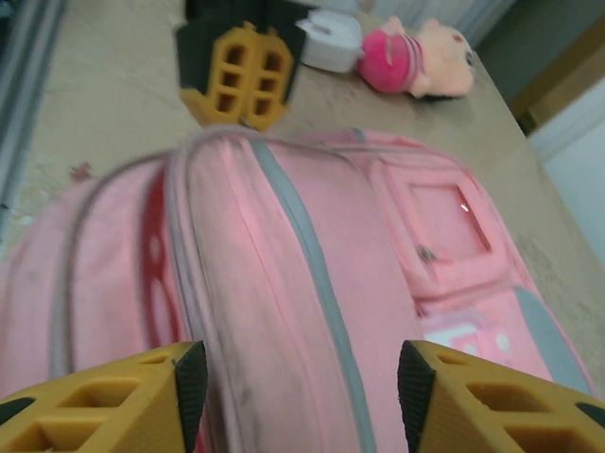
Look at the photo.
Operator: Which is closer: the point at [139, 189], the white case at [326, 42]? Tell me briefly.
Robot: I'd say the point at [139, 189].
Operator: Work out how far the plush doll at [416, 68] is from the white case at [326, 42]. Tell me briefly.
Robot: Just about 13 centimetres.
Operator: Which of the point at [497, 100] or the plush doll at [416, 68] is the shorter distance from the camera? Tell me briefly.
Robot: Should be the plush doll at [416, 68].
Operator: If you measured straight from the point at [454, 278] to the point at [152, 110] with a ruler, what would you get? Tell me briefly.
Robot: Best guess: 32 centimetres.
Operator: Please report the distance between the lens and the point at [520, 146]. Tell me briefly.
Robot: Depth: 63 centimetres.
